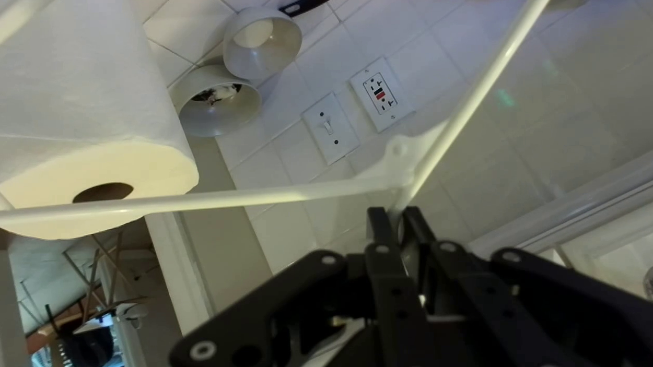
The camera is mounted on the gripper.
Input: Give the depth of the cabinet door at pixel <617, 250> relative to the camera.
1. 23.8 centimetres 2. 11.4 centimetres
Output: 1
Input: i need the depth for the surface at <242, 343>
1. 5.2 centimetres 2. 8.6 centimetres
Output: 2
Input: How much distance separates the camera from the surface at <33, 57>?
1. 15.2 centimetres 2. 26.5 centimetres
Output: 2
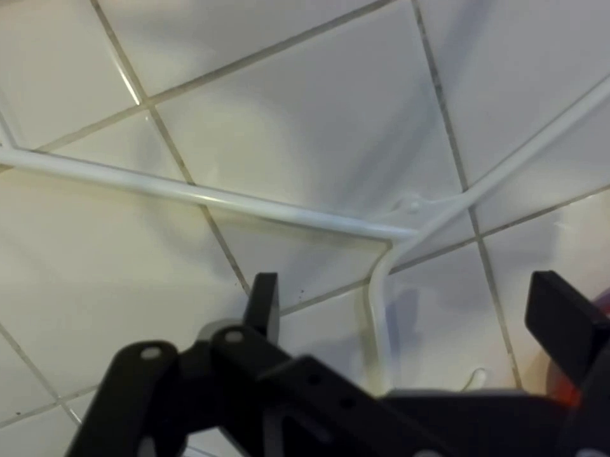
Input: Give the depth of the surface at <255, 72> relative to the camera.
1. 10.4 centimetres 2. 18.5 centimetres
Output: 2
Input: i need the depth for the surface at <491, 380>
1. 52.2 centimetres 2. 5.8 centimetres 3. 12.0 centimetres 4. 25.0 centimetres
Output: 4
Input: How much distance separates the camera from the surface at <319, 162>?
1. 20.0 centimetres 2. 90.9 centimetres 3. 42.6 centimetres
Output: 1
